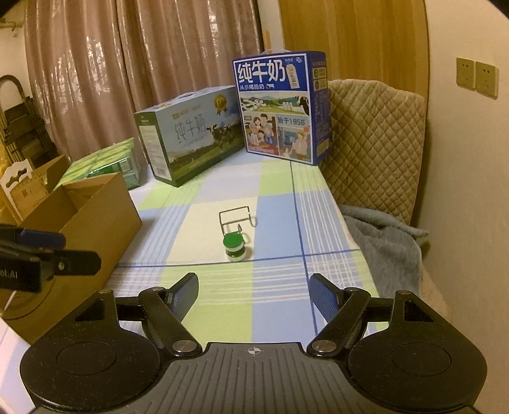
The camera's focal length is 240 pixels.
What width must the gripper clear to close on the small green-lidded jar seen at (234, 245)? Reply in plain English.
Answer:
It's about 1.1 inches across.
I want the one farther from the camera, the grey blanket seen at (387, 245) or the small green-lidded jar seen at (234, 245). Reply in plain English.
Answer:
The grey blanket is the more distant one.
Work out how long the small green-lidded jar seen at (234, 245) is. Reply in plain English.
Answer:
I'd put the small green-lidded jar seen at (234, 245) at 1.7 inches.
